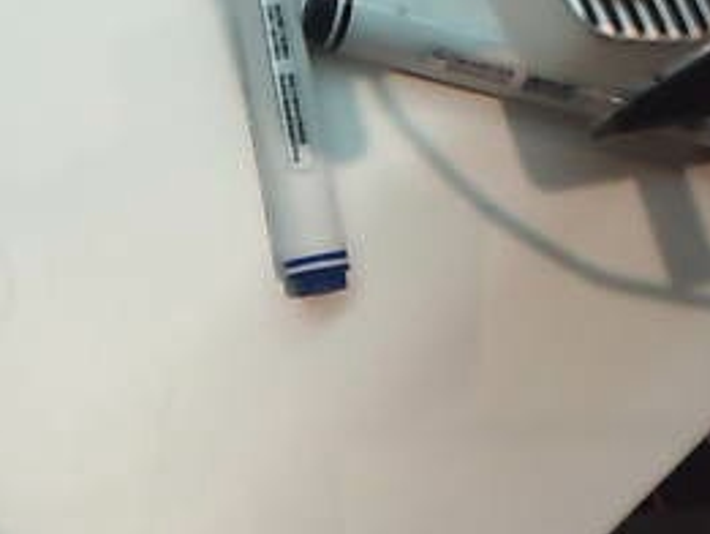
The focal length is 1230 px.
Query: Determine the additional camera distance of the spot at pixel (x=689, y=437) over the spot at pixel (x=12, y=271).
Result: 4.3 cm.
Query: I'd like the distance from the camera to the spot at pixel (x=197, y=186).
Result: 29.5 cm.
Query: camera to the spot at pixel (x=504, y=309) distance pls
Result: 31.3 cm.
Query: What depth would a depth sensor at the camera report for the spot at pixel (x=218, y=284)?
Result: 29.3 cm.
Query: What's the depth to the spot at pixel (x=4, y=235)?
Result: 28.0 cm.
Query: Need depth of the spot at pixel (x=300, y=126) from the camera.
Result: 28.9 cm.
